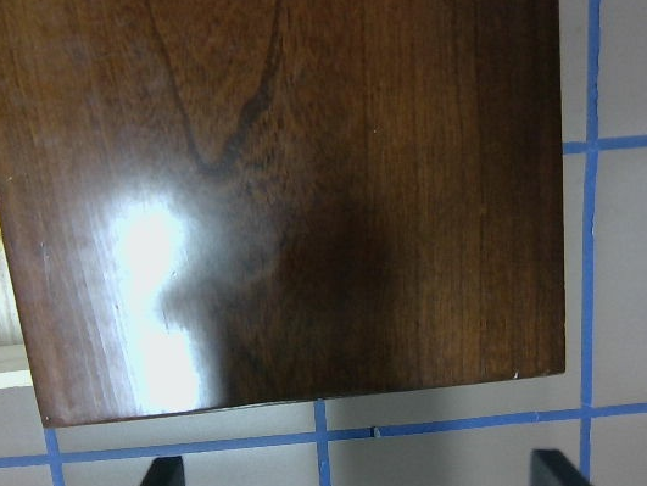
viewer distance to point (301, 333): 10.5 inches
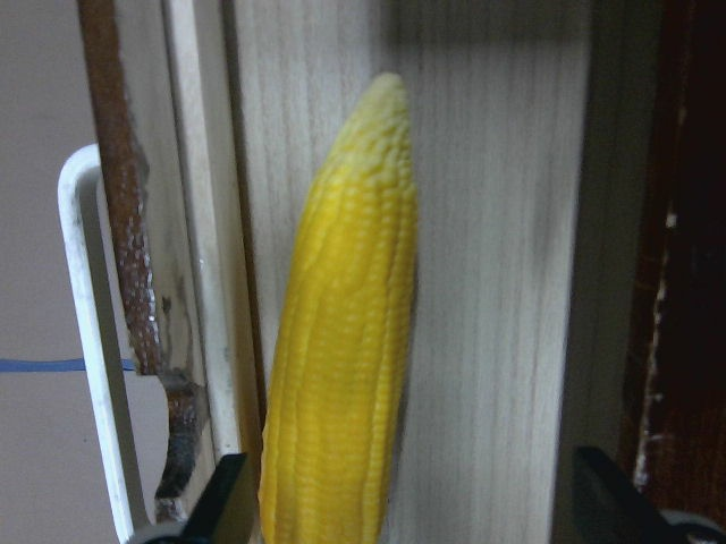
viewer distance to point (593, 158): 7.1 inches
